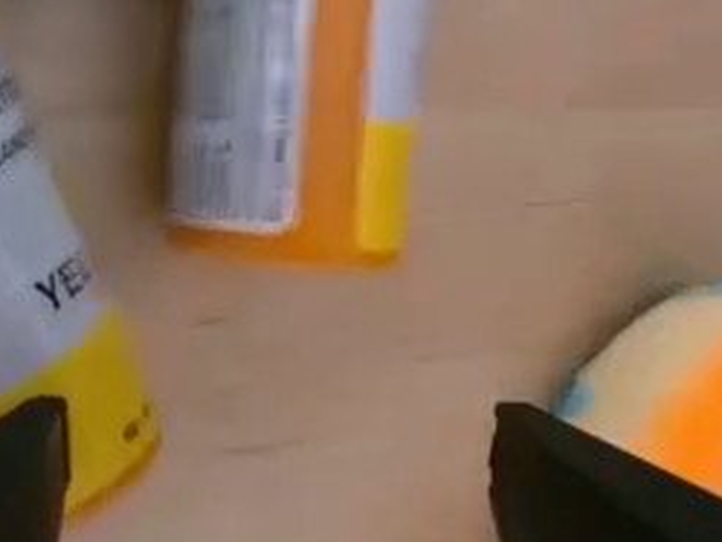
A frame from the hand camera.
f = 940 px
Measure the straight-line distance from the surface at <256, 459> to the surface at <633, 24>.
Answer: 11.6 cm
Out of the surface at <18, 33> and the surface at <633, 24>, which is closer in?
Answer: the surface at <18, 33>
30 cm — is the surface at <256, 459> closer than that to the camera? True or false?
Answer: true
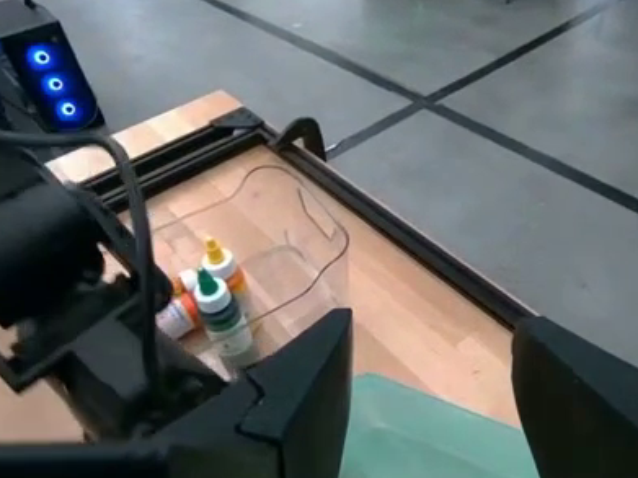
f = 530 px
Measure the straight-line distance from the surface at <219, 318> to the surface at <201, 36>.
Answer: 315.6 cm
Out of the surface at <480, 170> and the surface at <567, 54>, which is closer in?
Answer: the surface at <480, 170>
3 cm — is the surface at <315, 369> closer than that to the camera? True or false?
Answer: false
